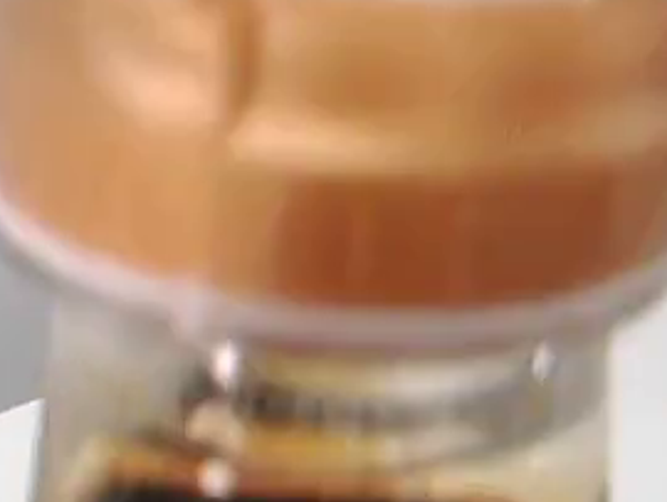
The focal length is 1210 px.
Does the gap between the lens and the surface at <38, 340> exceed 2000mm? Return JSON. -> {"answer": false}
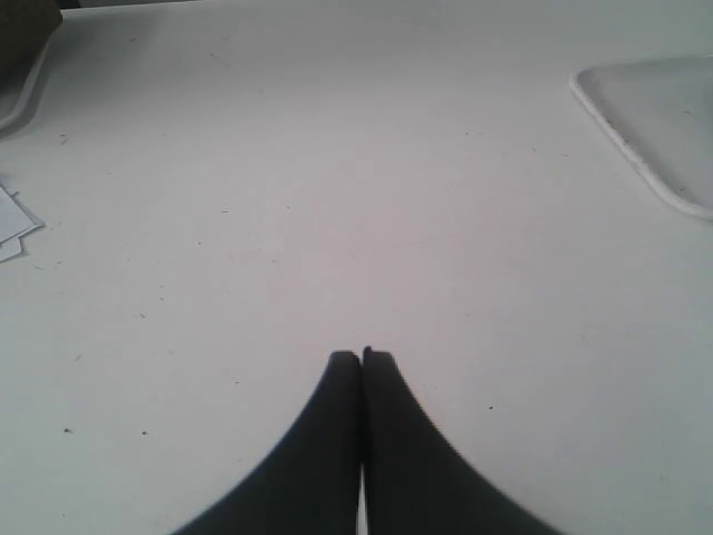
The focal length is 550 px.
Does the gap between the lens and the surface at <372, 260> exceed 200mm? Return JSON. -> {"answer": true}
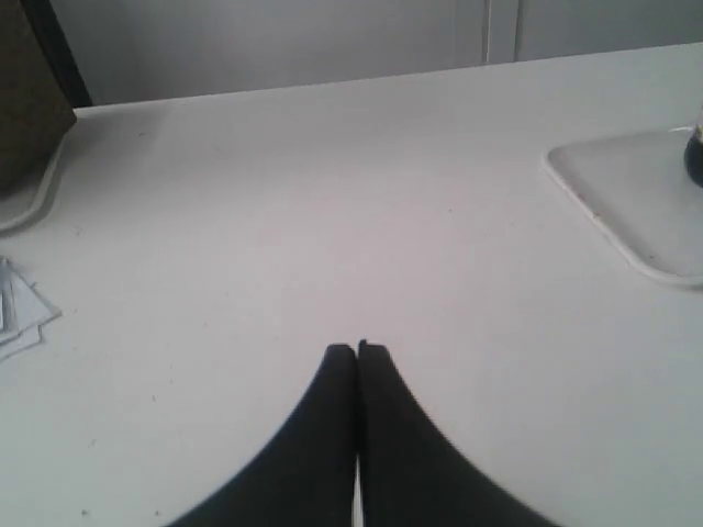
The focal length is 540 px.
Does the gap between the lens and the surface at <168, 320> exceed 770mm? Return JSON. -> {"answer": false}
